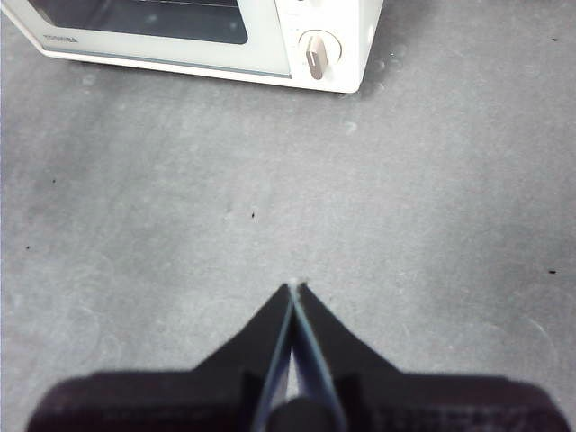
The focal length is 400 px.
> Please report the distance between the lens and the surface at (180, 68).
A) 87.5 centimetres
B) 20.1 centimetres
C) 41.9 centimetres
C
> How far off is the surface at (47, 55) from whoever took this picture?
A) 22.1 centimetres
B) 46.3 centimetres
B
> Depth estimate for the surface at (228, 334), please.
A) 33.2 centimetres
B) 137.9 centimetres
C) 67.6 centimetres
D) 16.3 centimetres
A
